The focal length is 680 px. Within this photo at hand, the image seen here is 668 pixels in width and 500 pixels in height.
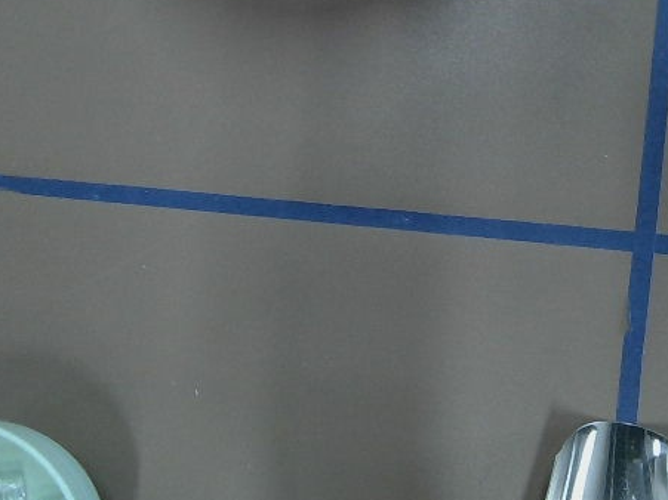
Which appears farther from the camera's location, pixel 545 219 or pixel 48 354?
pixel 48 354

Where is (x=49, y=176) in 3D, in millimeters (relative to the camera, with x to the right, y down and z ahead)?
(-158, -41, 390)

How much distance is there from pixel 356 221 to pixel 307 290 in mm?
45

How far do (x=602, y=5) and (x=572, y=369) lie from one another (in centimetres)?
18.5

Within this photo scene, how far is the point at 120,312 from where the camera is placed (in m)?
0.379

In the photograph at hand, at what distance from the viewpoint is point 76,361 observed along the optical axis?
383mm

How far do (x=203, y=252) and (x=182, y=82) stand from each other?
0.094 m

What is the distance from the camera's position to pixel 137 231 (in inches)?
14.96

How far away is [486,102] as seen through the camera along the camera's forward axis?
1.146 ft

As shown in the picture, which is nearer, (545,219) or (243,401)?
(545,219)

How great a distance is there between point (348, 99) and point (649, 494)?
24.3cm

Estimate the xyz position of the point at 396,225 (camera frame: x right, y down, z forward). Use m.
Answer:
(0.032, -0.013, 0.355)

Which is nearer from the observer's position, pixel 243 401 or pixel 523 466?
pixel 523 466

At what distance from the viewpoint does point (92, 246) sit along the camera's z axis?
384mm

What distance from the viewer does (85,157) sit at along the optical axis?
387 mm

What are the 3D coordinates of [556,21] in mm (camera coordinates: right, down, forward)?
(113, -117, 345)

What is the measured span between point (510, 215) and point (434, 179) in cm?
4.3

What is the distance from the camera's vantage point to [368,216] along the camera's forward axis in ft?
1.174

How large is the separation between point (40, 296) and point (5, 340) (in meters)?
0.032

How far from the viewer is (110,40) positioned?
387mm

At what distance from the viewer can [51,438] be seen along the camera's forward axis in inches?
15.11
